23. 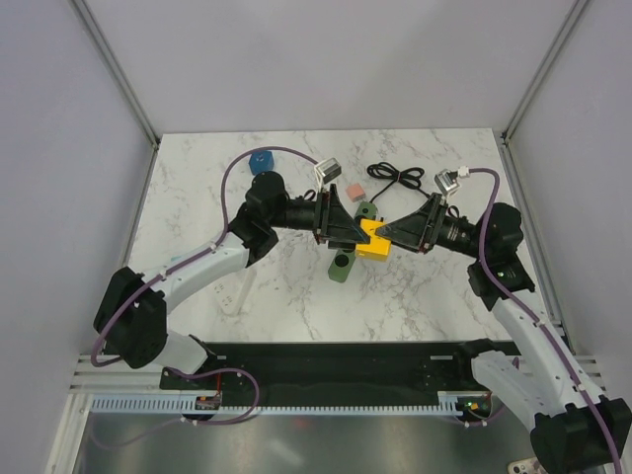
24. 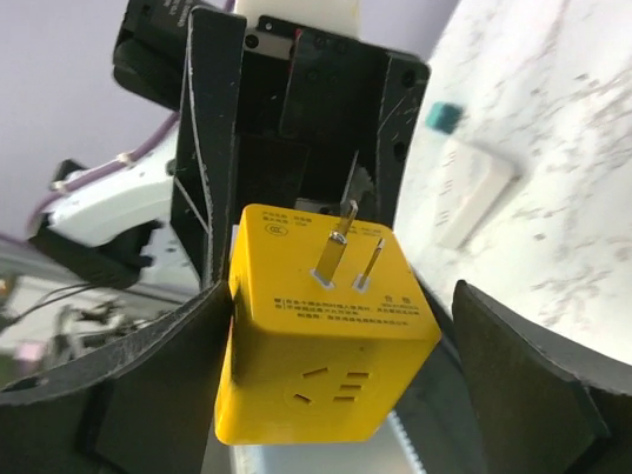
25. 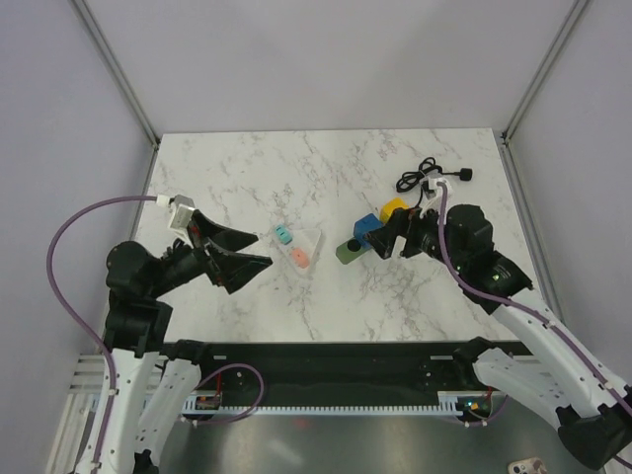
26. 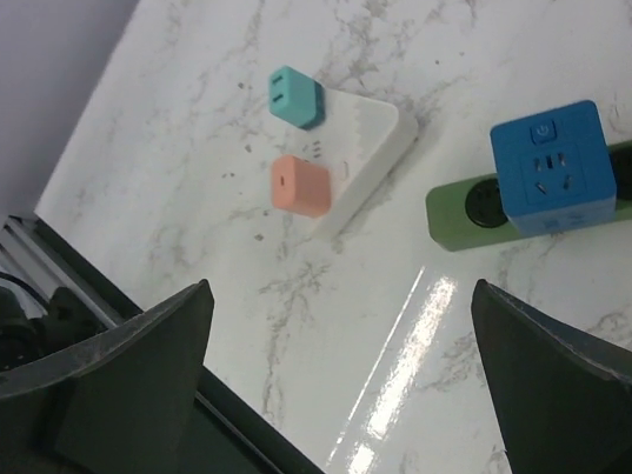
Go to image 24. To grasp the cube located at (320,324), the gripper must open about 62 mm.
